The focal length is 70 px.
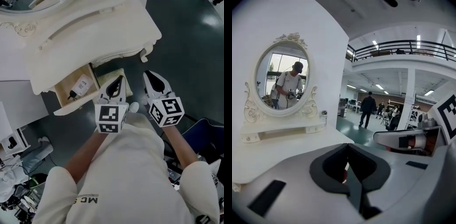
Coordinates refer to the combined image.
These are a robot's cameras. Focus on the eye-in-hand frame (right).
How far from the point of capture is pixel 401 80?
8.450 feet

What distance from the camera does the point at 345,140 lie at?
1.744ft

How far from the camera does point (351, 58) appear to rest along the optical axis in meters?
2.791

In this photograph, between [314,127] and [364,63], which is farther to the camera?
[364,63]

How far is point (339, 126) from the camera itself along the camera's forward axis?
2.610 meters

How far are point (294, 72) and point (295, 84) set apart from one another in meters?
0.108

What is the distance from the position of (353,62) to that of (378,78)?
1.756 m

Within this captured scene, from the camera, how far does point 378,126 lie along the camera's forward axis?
3.546 m

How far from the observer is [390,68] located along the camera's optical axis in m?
1.689

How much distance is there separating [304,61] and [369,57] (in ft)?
10.383

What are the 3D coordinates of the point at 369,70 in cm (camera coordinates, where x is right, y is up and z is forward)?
(107.5, 174.7, 242.6)

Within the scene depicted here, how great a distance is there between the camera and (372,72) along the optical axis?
2.570 meters

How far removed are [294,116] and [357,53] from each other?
376.1 cm

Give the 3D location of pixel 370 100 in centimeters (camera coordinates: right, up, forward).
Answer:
(118.6, 49.6, 275.8)

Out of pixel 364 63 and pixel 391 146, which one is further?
pixel 364 63

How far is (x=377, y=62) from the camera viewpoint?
1916 millimetres

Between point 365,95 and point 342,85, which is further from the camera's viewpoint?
point 365,95

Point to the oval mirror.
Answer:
(282,77)
